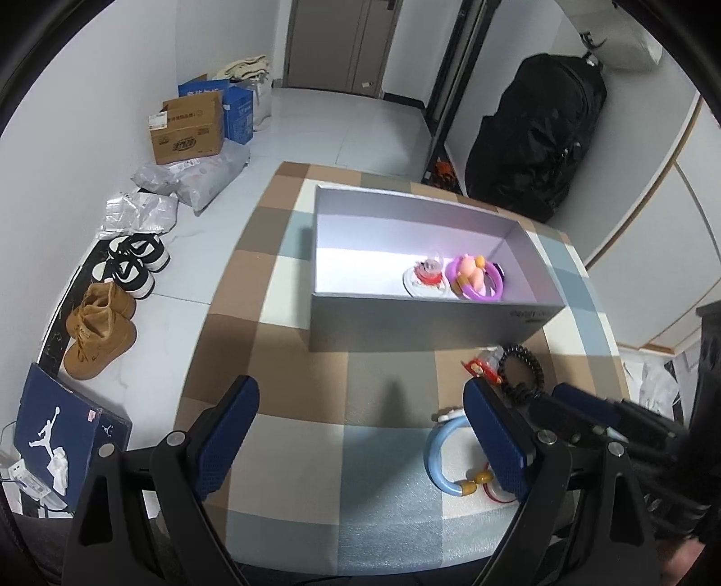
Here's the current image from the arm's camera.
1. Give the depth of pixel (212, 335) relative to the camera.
Pixel (212, 335) appears at a camera distance of 17.0cm.
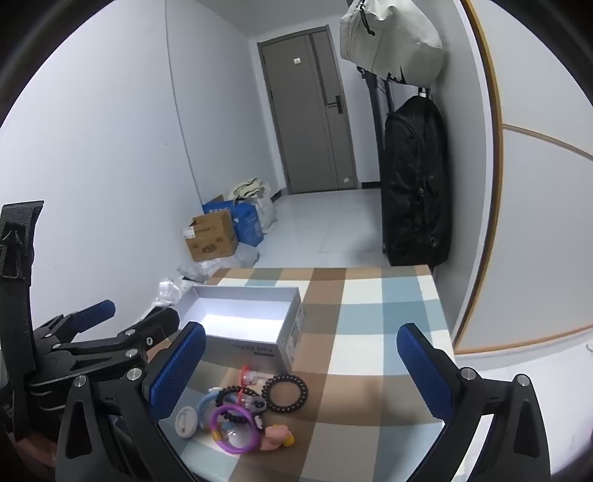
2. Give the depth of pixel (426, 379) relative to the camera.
Pixel (426, 379) appears at a camera distance of 7.1cm.
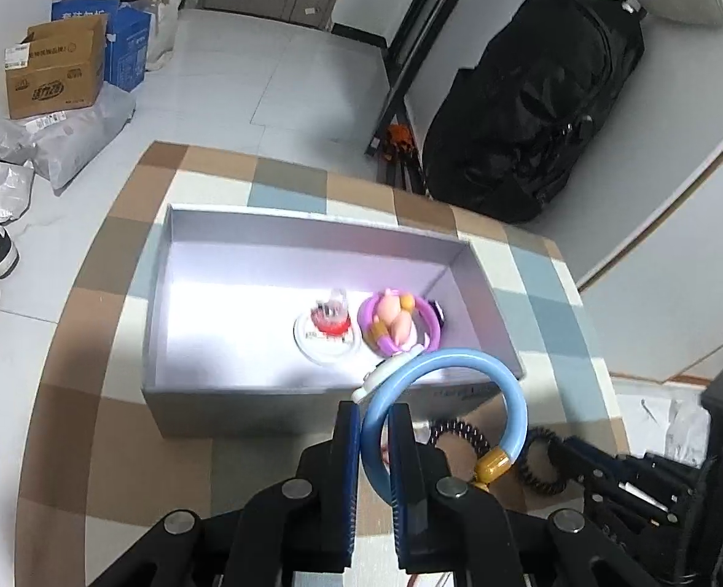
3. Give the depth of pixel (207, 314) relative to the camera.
Pixel (207, 314) appears at a camera distance of 20.7cm.
